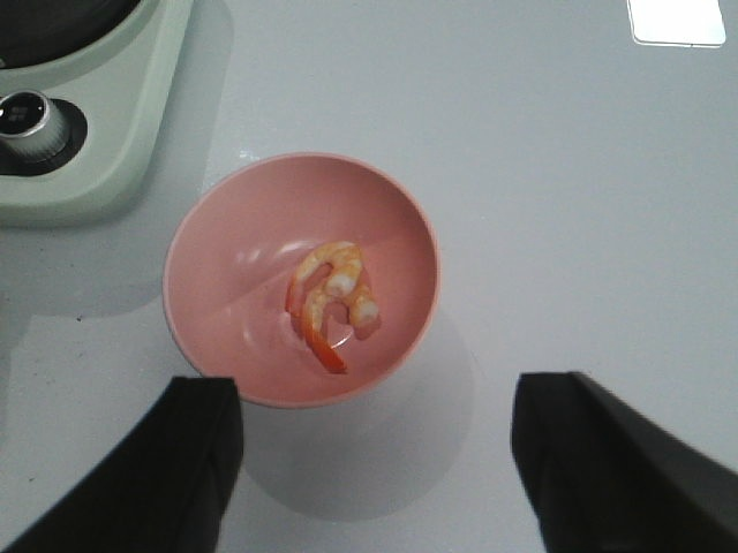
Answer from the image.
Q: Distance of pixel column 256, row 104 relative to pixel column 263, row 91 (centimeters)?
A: ~1.2 centimeters
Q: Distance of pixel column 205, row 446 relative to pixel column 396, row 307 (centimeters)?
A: ~22.3 centimeters
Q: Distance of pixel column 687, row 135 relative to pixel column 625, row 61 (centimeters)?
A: ~7.3 centimeters
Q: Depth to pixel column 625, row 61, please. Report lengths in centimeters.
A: ~41.8 centimeters
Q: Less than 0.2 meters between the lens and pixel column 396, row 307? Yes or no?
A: no
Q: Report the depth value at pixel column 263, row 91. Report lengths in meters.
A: ~0.407 meters
